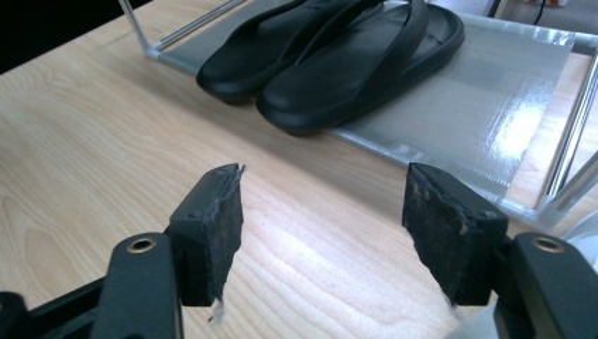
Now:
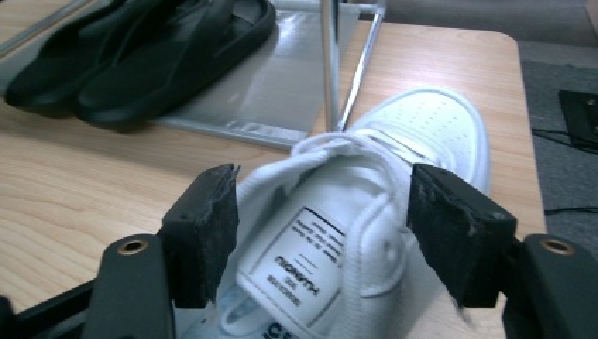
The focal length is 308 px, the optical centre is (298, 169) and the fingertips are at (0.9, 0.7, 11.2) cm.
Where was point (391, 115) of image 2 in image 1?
out of view
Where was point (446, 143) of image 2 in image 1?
out of view
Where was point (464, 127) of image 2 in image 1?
out of view
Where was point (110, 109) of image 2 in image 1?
[293, 113]
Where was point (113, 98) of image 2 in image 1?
[295, 100]
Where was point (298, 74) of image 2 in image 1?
[490, 108]
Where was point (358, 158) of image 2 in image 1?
out of view
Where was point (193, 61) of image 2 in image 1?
[382, 76]
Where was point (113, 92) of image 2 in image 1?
[296, 94]
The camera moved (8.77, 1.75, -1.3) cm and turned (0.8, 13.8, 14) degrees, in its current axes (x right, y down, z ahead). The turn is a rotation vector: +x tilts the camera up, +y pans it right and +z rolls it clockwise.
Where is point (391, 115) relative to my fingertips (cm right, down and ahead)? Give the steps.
Match in image 1: out of view, so can't triangulate
Depth by eye ≈ 18.8 cm
Right of the camera = (x - centre x) · depth / focal length = (391 - 298) · 18.8 / 308 = 5.7 cm
Down from the camera = (y - centre y) · depth / focal length = (115 - 169) · 18.8 / 308 = -3.3 cm
From the fingertips = (right, down, depth) - fingertips = (5.7, -3.3, 18.8) - (0.9, 0.7, 11.2) = (4.8, -4.0, 7.6) cm
Is that point where the fingertips would close? no
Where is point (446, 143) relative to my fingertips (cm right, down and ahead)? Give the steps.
Match in image 1: out of view, so can't triangulate
Depth by eye ≈ 17.7 cm
Right of the camera = (x - centre x) · depth / focal length = (446 - 298) · 17.7 / 308 = 8.5 cm
Down from the camera = (y - centre y) · depth / focal length = (143 - 169) · 17.7 / 308 = -1.5 cm
From the fingertips = (right, down, depth) - fingertips = (8.5, -1.5, 17.7) - (0.9, 0.7, 11.2) = (7.6, -2.2, 6.5) cm
Is that point where the fingertips would close? no
